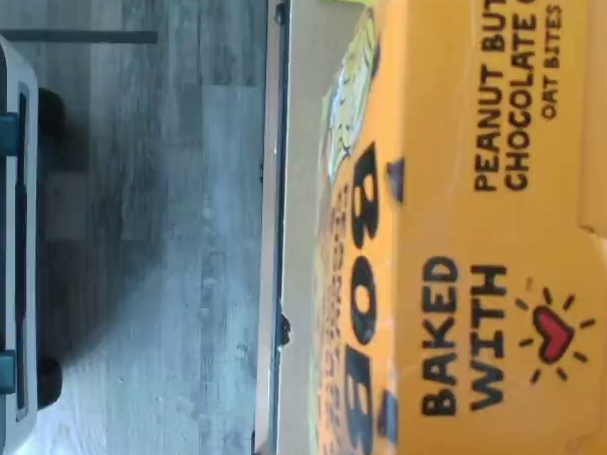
real distance the spot at (34, 34) to the spot at (61, 417): 59 cm
the spot at (246, 305) depth (from camera): 97 cm
the spot at (470, 442) → the spot at (381, 163) length: 5 cm
distance camera to the spot at (61, 417): 94 cm
